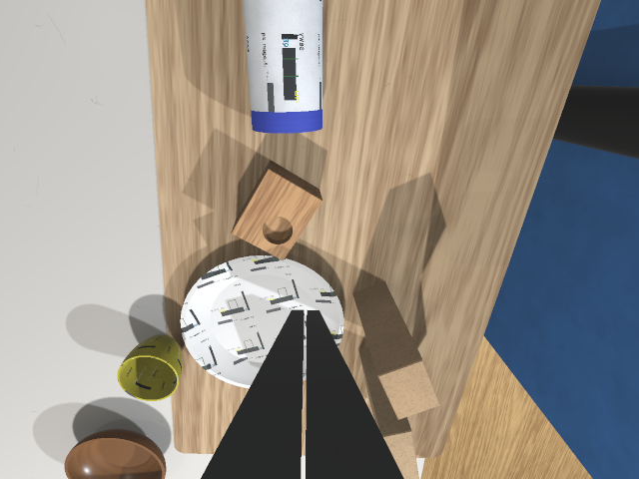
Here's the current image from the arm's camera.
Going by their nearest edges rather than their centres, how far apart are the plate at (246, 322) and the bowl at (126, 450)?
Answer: 121 millimetres
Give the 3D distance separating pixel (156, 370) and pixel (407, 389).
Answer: 277 millimetres
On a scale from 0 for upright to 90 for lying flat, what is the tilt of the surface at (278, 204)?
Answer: 90°
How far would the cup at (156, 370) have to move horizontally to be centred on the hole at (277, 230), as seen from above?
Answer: 206 millimetres
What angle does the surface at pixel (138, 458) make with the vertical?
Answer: 90°
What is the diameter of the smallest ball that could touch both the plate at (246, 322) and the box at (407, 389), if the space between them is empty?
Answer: 15 millimetres
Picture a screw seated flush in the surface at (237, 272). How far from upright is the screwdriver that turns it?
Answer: 27°
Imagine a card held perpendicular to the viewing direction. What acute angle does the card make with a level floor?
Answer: 24°
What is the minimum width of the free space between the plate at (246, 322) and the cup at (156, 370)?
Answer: 8 millimetres
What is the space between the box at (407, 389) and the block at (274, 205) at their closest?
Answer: 94 millimetres
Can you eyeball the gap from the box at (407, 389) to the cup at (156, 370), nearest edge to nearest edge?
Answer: 192 millimetres
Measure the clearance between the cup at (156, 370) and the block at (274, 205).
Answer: 150 millimetres
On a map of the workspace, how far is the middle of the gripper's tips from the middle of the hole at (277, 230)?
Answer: 37 millimetres
